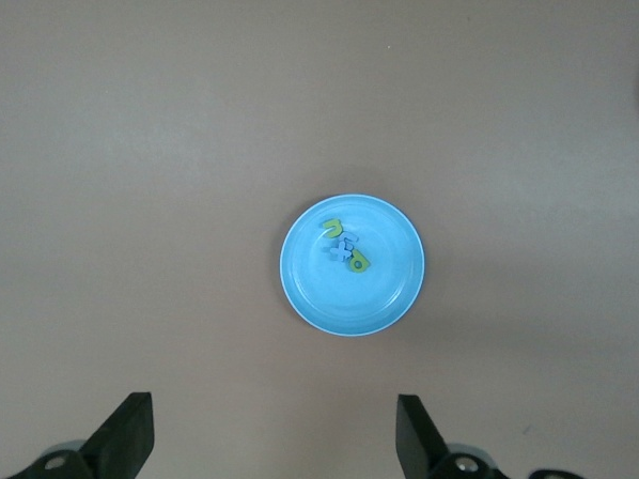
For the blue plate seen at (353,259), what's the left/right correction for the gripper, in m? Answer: Probably 0.084m to the right.
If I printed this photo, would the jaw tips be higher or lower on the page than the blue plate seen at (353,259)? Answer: In the photo, the jaw tips appear lower than the blue plate seen at (353,259).
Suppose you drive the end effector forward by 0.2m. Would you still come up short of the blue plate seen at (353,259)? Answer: yes
